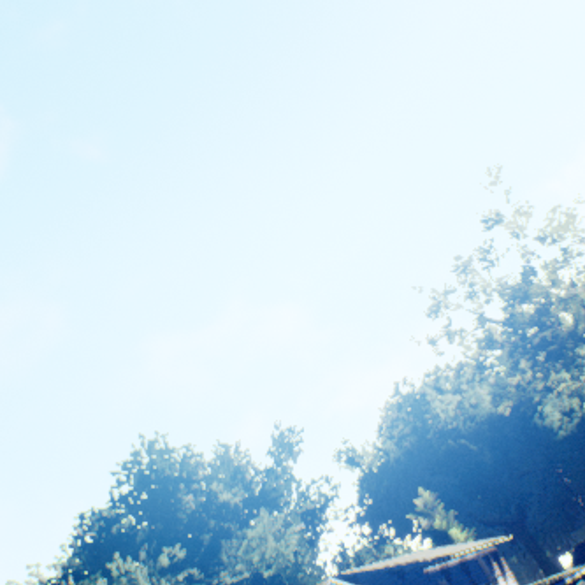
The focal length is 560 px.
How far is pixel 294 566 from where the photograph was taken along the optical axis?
43331 mm

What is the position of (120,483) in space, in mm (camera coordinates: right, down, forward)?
(-14703, 16382, 49948)

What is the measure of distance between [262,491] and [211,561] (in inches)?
298

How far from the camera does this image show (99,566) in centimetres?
4806

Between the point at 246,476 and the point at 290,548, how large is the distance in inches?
583

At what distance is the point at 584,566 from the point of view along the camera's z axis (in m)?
33.3

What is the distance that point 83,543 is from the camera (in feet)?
157

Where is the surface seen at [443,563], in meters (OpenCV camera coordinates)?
(8.85, 15.56, 33.25)

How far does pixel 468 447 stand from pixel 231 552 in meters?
43.1

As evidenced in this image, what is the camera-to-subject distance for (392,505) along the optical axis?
80849mm

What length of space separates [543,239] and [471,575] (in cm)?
2041

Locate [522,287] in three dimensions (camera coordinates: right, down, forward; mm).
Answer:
(13183, -362, 31679)

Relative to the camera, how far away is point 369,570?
1292 inches

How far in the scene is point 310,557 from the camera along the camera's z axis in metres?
43.0

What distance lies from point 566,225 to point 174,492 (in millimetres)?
40530

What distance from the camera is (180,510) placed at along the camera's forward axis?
49.0m

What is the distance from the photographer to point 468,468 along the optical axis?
77870mm

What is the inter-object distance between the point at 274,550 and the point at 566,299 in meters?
27.1
